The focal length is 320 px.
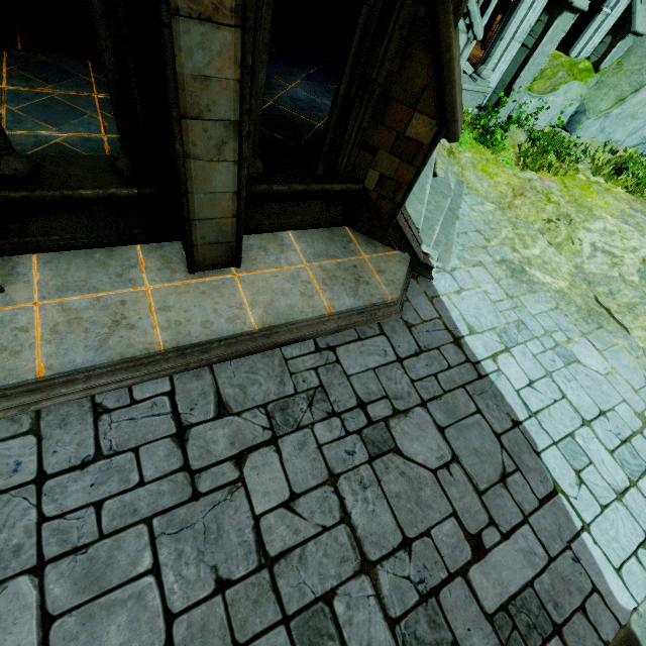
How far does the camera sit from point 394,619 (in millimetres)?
3174

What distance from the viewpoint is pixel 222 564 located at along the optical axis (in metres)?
3.04

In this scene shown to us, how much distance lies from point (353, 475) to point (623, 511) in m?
4.01

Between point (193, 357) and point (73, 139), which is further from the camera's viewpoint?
point (73, 139)

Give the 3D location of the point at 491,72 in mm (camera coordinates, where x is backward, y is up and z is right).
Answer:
(-9156, 7110, 4764)

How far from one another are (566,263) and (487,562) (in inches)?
283

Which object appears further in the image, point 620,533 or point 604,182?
point 604,182

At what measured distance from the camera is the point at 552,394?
5391 millimetres

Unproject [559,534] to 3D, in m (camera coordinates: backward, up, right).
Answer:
(-4.10, -2.68, 3.00)

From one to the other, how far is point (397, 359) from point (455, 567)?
2558 millimetres

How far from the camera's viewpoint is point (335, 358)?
4629mm

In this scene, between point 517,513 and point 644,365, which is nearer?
point 517,513

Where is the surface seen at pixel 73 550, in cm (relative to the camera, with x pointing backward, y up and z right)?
(-283, -199, -219)

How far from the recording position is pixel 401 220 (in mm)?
5664

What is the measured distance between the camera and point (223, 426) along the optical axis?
12.2 feet

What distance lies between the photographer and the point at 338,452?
12.8 ft

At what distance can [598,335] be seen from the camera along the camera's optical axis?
6641mm

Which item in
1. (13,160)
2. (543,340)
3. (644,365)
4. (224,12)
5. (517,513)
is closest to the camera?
(224,12)

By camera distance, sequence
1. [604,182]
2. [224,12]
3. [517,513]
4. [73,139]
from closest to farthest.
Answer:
[224,12] → [517,513] → [73,139] → [604,182]

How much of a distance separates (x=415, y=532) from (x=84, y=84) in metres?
7.92

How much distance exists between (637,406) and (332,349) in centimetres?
570

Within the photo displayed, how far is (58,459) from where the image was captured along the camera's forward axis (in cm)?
315

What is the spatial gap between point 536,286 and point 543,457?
388 cm
